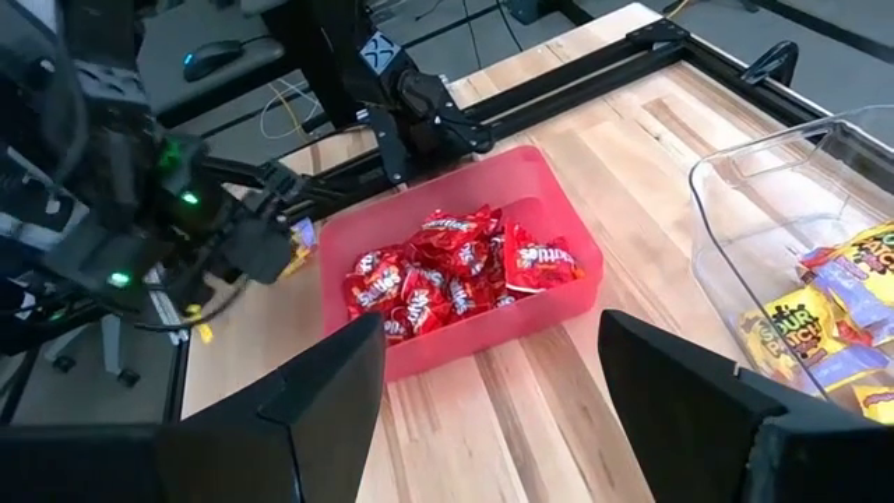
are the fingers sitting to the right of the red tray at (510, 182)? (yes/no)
No.
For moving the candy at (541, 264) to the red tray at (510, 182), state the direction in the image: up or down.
Up.
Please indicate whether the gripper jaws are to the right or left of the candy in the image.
Left.
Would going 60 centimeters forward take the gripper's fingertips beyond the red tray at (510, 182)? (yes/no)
Yes.
